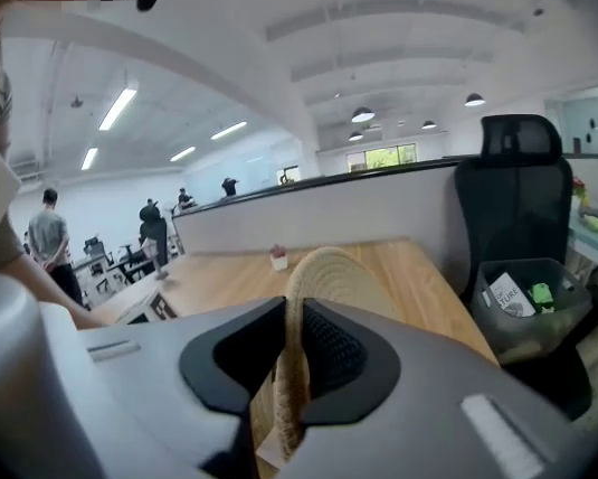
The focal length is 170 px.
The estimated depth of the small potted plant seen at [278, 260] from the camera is 56.0 centimetres.
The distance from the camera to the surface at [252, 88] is 160.4 centimetres.
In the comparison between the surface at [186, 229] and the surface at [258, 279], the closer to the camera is the surface at [258, 279].
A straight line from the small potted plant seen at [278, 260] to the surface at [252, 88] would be 227.6 centimetres long.
